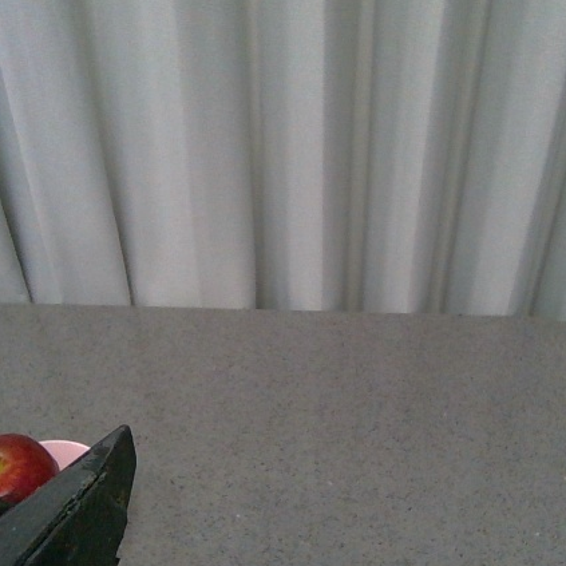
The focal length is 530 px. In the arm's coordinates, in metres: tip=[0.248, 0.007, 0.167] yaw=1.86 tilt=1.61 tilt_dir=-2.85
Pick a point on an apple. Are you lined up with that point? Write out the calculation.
Apple: pixel (8, 466)
Spot straight below the gripper: below the image
Gap right in the image ≈ -0.208 m
Gap up in the image ≈ 0.187 m
Image right, in the arm's axes = (cos(yaw), sin(yaw)) = (cos(1.86), sin(1.86)) = (-0.285, 0.958)
Image up, in the arm's axes = (-sin(yaw), cos(yaw)) = (-0.958, -0.285)
Move = gap right · image right + gap up · image up = -0.208 · (-0.285, 0.958) + 0.187 · (-0.958, -0.285) = (-0.120, -0.253) m
Goal = tip + move = (0.248, 0.007) + (-0.120, -0.253) = (0.128, -0.246) m
Length of the move = √((-0.120)² + (-0.253)²) = 0.280 m
Lined up (within 0.02 m)? 0.280 ≥ 0.02, so no
